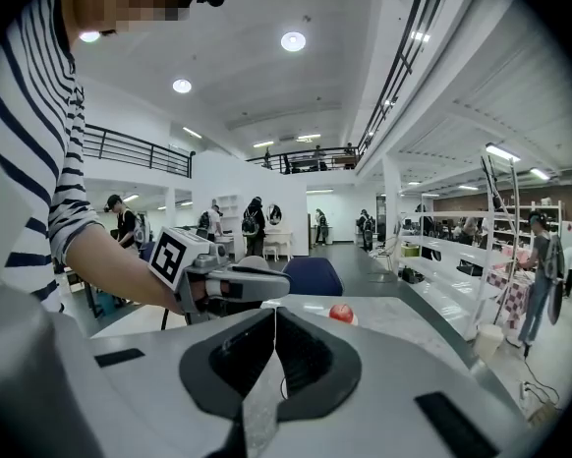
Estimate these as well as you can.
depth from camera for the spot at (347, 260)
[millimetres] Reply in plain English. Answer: The estimated depth of the spot at (347, 260) from the camera is 3697mm.
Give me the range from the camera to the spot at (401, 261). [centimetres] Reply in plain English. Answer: The distance from the camera to the spot at (401, 261) is 237.2cm.
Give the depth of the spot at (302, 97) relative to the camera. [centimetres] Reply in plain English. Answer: The z-distance from the camera to the spot at (302, 97) is 481.9cm.
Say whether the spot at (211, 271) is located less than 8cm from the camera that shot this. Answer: No.
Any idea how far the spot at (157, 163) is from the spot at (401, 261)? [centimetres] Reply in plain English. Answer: The distance of the spot at (157, 163) from the spot at (401, 261) is about 647.6cm.
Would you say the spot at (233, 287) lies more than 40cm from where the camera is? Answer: No.
